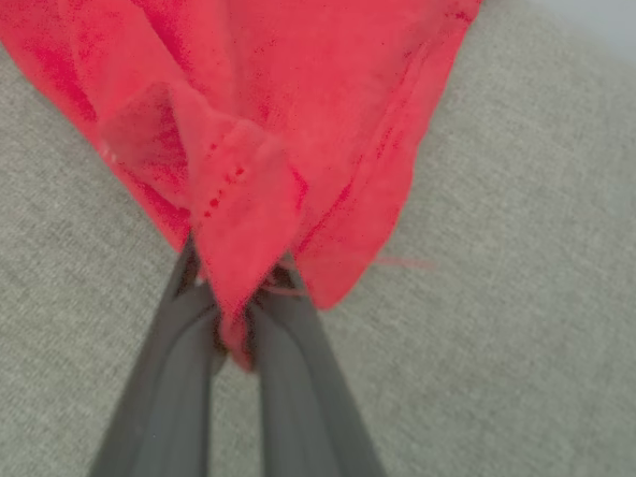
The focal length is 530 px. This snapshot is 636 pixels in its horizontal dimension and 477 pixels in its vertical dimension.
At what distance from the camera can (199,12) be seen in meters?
0.179

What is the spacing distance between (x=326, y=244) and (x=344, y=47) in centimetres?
7.8

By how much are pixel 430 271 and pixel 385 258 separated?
0.66 inches

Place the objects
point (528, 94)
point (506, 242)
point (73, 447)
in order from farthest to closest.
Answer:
point (528, 94) > point (506, 242) > point (73, 447)

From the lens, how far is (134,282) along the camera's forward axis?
0.157 metres

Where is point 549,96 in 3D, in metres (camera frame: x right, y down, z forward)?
(0.104, -0.066, 0.254)

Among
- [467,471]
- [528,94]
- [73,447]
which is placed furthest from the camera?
[528,94]

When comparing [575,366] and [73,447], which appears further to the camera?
[575,366]

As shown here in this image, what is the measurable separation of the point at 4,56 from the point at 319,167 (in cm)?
11.9

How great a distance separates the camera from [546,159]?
233 millimetres

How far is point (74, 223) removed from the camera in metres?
0.156

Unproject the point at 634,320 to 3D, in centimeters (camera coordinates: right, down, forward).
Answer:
(11.4, 2.9, 21.5)

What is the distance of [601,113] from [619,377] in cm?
12.4

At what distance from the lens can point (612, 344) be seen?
8.19 inches

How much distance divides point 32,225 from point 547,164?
0.200m

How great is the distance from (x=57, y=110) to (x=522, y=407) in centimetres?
18.3

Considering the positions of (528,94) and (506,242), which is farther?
(528,94)

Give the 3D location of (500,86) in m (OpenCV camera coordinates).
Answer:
(0.079, -0.068, 0.244)

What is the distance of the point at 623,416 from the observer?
199 millimetres

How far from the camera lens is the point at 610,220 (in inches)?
9.11

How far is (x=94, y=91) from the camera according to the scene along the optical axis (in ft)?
0.512

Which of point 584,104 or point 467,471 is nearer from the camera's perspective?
point 467,471

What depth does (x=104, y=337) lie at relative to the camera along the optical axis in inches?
5.87
